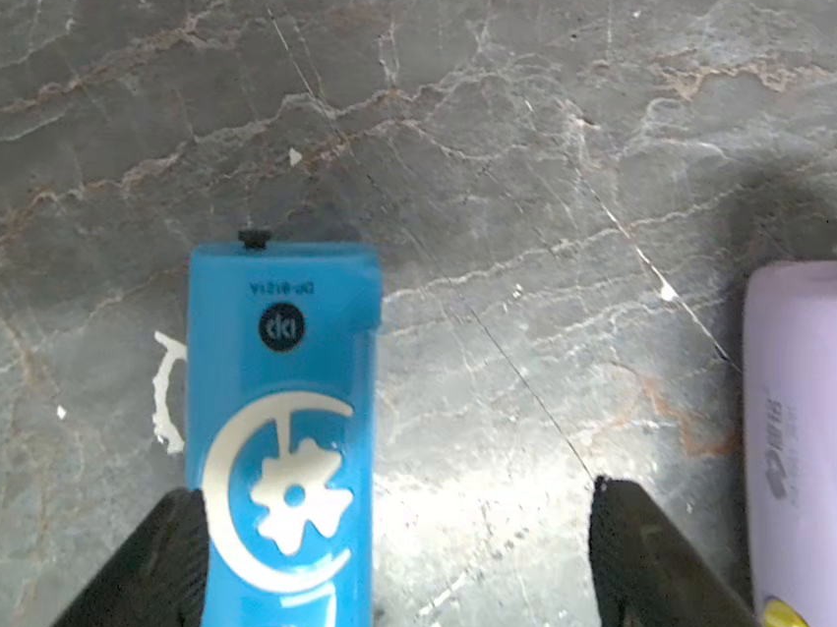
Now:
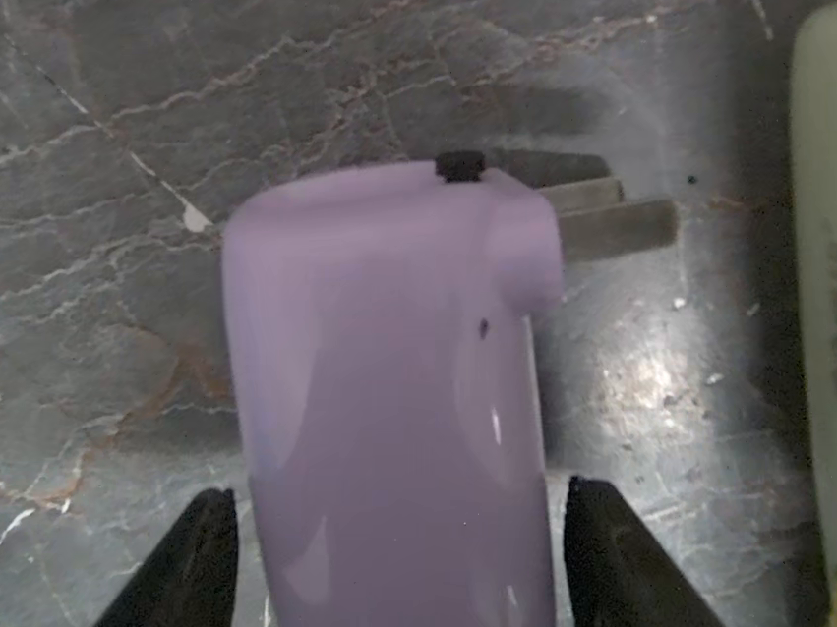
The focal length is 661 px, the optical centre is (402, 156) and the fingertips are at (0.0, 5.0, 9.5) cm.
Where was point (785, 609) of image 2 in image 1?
out of view
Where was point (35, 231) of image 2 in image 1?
[567, 297]
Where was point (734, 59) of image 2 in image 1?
out of view
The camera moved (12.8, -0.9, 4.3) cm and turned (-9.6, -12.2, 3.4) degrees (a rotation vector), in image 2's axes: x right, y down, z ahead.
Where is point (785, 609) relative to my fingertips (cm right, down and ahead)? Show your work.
Same point in image 1: out of view, so can't triangulate
Estimated depth ≈ 10.6 cm
Right of the camera ≈ 6.2 cm
Down from the camera ≈ 6.8 cm
Offset = (right, down, depth) - fingertips = (6.2, 6.8, 10.6) - (0.0, 5.0, 9.5) = (6.2, 1.8, 1.1) cm
Would closing now pinch that exact spot? no
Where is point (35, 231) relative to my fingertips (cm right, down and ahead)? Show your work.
Same point in image 1: (567, 297)
Lens distortion: small
Without the rotation = (567, 297) rotated by (9.6, 12.2, -3.4) degrees = (728, 176)
Parallax in x = 728 - 35 = 693 px
Pixels from centre = 728 - 402 = 326 px
Depth = (focal length · move right - pixels from centre · move ahead) / parallax = (661 · 12.8 - 326 · 4.3) / 693 = (8460.8 - 1401.8) / 693 = 7059 / 693 = 10.2 cm
Right of the camera = (x - centre x) · depth / focal length = (35 - 402) · 10.2 / 661 = -5.7 cm
Down from the camera = (y - centre y) · depth / focal length = (231 - 156) · 10.2 / 661 = 1.2 cm
Offset = (right, down, depth) - fingertips = (-5.7, 1.2, 10.2) - (0.0, 5.0, 9.5) = (-5.7, -3.8, 0.7) cm
Would closing now pinch that exact spot? no
